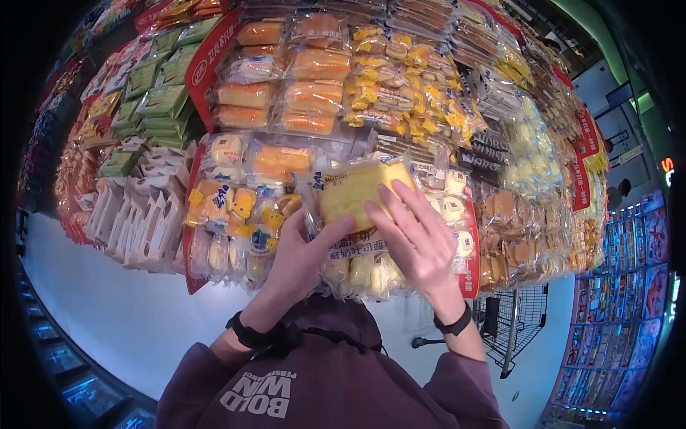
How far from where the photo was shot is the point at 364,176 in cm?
23.7

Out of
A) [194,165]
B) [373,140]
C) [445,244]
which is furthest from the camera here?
[373,140]

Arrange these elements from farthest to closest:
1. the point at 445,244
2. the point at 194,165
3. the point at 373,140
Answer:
the point at 373,140
the point at 194,165
the point at 445,244

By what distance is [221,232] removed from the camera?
0.341 meters

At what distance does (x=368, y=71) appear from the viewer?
0.296 meters

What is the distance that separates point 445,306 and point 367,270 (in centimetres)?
16.1

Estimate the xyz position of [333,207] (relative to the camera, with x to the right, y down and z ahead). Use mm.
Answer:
(-19, -14, 229)

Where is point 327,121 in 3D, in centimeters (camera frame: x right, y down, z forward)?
(-4.2, -17.6, 35.9)

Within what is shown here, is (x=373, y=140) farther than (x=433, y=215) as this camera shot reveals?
Yes

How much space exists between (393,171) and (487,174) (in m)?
0.377

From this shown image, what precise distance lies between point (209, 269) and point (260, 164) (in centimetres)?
20.7

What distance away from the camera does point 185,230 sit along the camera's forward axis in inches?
11.62

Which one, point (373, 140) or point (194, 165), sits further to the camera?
point (373, 140)

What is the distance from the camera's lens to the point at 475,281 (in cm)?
42.4

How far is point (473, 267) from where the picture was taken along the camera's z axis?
437mm

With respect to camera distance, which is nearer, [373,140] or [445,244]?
[445,244]

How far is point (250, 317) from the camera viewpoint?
0.229m

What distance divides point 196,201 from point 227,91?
18.7 centimetres

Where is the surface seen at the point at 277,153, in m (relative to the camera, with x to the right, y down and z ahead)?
(-0.122, -0.111, 0.335)

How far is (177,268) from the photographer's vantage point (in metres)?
0.288

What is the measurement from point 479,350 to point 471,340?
0.037m

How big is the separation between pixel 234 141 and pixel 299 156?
0.117 m

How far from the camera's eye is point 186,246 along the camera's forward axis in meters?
0.299
